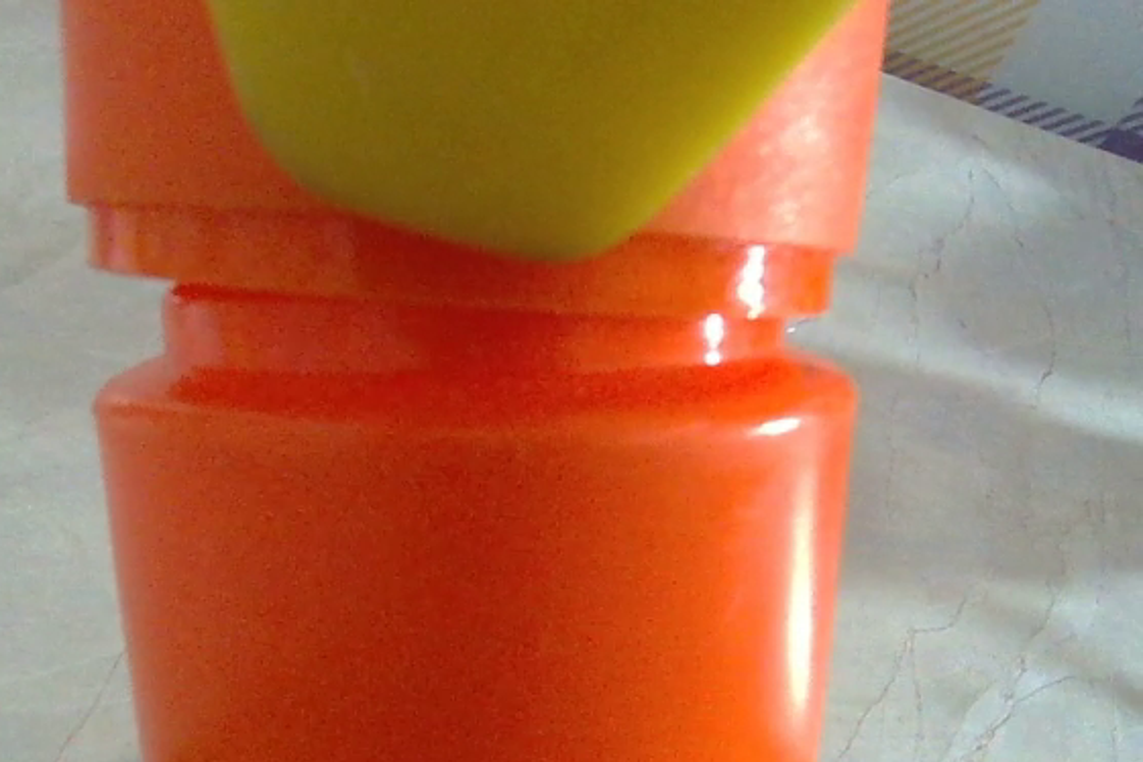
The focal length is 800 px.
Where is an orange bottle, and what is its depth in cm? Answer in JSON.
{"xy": [475, 528], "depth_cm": 4.5}
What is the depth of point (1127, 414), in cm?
34.9
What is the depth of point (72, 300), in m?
0.306
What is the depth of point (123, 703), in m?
0.225
